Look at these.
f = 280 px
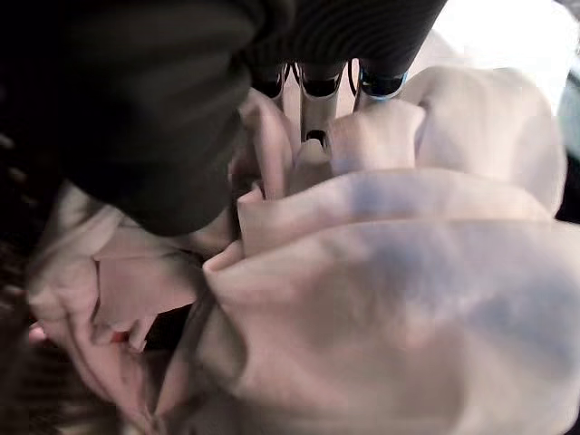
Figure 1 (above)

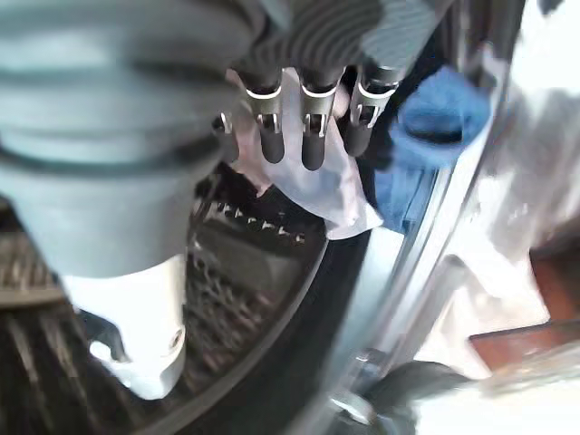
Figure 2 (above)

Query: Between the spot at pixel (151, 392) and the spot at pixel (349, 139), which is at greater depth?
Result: The spot at pixel (349, 139)
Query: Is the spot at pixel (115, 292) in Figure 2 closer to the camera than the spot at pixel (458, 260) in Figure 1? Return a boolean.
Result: True
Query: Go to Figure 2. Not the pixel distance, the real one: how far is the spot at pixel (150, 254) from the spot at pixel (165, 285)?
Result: 0.4 inches
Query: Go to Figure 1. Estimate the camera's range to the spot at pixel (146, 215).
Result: 3.1 inches
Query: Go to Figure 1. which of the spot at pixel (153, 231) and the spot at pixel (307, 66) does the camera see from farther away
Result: The spot at pixel (307, 66)
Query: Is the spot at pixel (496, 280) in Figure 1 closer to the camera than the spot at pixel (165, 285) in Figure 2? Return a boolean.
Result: False
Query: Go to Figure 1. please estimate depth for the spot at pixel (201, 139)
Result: 2.6 inches
